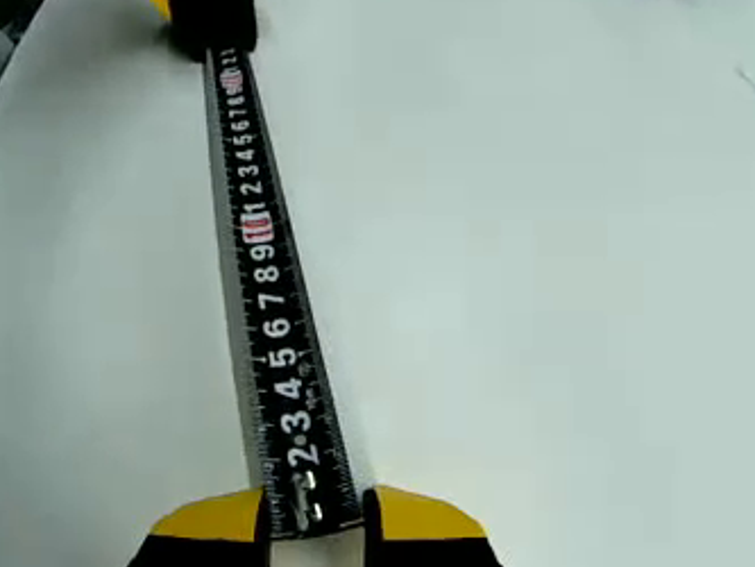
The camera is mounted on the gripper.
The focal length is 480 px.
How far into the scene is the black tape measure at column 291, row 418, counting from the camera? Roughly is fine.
~13 centimetres.
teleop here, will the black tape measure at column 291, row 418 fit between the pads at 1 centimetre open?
No.
